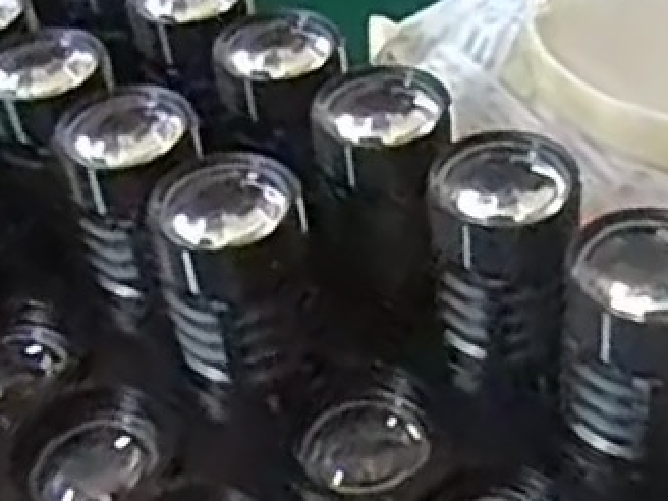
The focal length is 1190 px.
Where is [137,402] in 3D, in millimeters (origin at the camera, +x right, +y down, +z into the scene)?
(-31, 24, 194)

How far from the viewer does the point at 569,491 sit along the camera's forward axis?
0.17 m

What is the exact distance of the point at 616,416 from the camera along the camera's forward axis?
0.563 feet

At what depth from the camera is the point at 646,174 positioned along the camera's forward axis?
13.25 inches

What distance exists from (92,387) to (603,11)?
0.24m

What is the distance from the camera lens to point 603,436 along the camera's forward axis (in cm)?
17.2

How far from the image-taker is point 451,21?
40.9 centimetres

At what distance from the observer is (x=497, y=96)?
14.70 inches

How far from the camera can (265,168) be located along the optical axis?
0.605 feet

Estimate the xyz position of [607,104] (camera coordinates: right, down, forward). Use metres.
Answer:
(0.079, -0.042, 0.336)

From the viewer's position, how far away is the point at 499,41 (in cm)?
39.4

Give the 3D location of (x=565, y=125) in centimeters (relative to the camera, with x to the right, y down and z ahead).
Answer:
(7.0, -3.8, 35.7)

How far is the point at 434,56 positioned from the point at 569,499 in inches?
9.66

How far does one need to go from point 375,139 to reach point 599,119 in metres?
0.17

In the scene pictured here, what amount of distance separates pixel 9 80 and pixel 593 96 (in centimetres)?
18.7

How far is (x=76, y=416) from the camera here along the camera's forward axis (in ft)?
0.63
